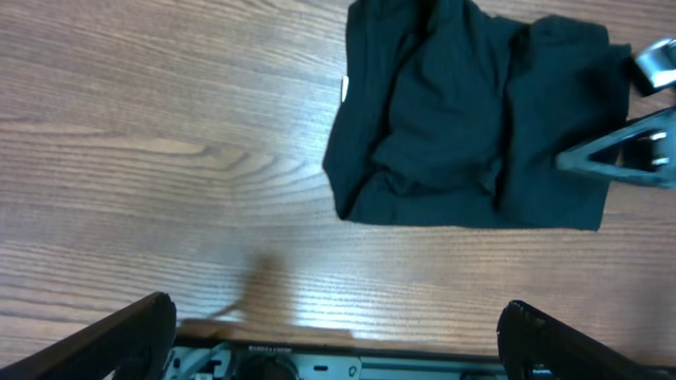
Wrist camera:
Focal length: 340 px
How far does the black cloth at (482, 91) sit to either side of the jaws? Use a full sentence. Relative to the jaws, the side-to-side position of the black cloth at (482, 91) is 15.4cm right.
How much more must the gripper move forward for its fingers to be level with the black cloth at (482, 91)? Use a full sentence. In the pointing direction, the distance still to close between the jaws and the black cloth at (482, 91) is 30.8cm.
